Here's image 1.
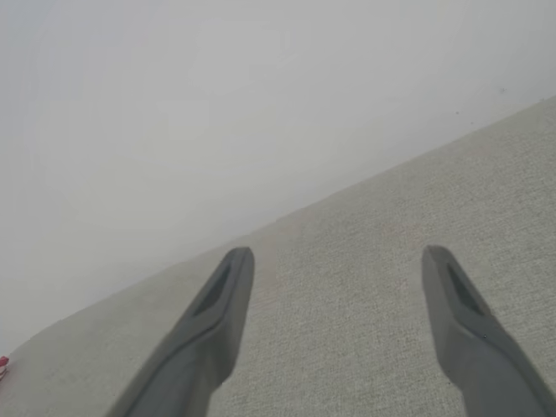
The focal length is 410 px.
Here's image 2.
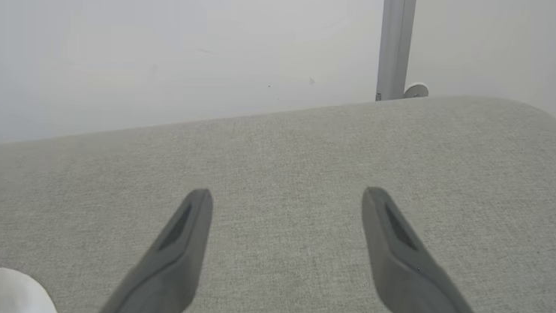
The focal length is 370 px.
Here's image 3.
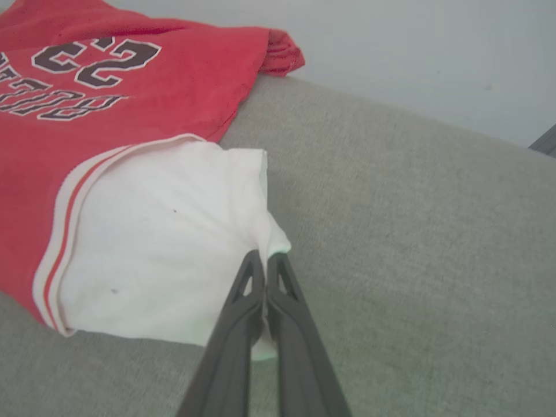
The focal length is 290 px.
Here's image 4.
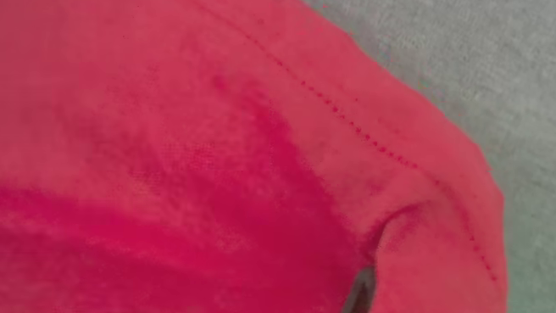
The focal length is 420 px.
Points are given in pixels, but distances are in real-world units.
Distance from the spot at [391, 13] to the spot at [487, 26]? 3.5 centimetres
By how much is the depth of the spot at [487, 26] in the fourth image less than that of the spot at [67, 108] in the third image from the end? 40.1 centimetres
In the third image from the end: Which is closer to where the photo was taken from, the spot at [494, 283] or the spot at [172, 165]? the spot at [494, 283]
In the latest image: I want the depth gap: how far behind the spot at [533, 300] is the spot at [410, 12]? 3.0 centimetres
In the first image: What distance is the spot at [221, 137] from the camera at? 62.6 centimetres
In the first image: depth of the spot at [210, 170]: 66.0 centimetres
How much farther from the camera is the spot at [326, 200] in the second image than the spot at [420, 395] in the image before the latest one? 10.3 centimetres
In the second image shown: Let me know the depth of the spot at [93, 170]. 33.0 centimetres
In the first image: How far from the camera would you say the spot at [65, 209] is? 73.6 centimetres
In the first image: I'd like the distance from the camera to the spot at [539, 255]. 23.6 centimetres
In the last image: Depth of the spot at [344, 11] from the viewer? 15.5 centimetres
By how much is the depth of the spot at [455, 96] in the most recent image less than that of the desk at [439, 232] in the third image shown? 9.1 centimetres
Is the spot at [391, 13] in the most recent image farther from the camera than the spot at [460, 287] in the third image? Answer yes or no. no
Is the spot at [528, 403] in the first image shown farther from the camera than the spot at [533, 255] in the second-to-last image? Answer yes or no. no
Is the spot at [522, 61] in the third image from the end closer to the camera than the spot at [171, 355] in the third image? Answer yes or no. no
